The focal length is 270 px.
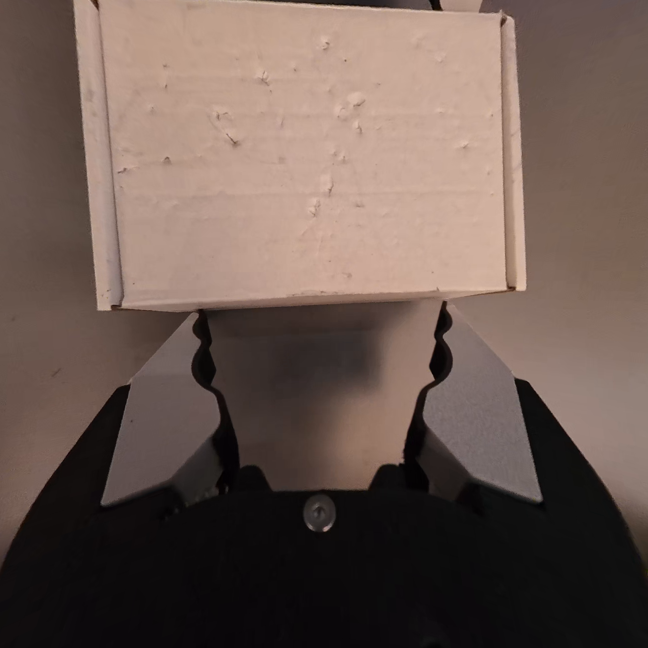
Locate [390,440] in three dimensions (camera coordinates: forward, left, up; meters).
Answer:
(0.164, -0.040, -0.070)

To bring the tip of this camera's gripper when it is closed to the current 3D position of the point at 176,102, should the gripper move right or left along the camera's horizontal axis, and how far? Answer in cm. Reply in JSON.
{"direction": "left", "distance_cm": 4.9}

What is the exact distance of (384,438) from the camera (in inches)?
6.44

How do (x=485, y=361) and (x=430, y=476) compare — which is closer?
(x=430, y=476)

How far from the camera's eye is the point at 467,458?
2.48 inches

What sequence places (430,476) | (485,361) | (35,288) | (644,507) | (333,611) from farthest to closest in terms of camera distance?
1. (644,507)
2. (35,288)
3. (485,361)
4. (430,476)
5. (333,611)

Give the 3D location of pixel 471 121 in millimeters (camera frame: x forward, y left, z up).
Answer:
(104, -57, 78)

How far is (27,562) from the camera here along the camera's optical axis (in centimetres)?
4.7

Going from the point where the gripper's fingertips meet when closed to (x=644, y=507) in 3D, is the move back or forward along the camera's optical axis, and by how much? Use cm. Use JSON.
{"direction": "forward", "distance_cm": 3.1}

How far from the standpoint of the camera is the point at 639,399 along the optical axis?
0.591ft

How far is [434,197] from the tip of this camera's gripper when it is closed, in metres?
0.075

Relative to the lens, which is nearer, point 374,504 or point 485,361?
point 374,504

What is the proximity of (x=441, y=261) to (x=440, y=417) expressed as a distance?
0.061m

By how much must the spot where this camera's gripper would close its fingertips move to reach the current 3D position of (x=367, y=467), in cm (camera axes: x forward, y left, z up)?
(1.0, -2.8, -9.9)

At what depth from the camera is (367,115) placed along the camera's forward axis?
101mm

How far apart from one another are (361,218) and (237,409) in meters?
0.120

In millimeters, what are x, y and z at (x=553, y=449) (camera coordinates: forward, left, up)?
(65, -55, -30)

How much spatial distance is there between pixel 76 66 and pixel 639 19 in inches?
12.76

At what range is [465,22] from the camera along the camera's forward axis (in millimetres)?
102

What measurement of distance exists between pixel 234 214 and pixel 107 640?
102 millimetres

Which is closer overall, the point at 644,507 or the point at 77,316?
the point at 77,316

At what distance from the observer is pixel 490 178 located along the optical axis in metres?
0.106

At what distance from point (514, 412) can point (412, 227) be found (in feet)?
0.231

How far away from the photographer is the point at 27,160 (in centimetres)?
13.6

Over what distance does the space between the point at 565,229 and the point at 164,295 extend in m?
0.224

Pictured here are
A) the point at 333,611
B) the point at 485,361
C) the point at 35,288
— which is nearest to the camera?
the point at 333,611

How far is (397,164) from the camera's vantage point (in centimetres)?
10.2
